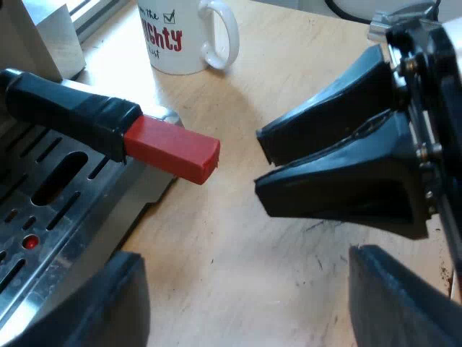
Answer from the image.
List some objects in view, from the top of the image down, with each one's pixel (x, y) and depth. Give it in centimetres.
1. white mug: [179, 37], 46.8 cm
2. silver espresso machine: [66, 207], 31.5 cm

